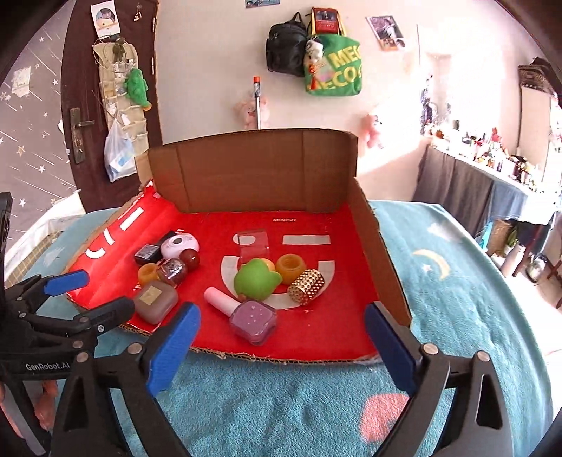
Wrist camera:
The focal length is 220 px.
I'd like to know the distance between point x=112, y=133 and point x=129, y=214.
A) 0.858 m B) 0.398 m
A

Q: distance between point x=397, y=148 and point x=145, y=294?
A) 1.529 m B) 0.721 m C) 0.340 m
A

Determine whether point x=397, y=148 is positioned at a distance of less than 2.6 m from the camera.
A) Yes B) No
A

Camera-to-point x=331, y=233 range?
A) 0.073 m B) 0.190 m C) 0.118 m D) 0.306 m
D

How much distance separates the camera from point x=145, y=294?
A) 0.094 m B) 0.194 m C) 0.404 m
B

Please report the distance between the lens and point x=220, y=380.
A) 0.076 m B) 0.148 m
B

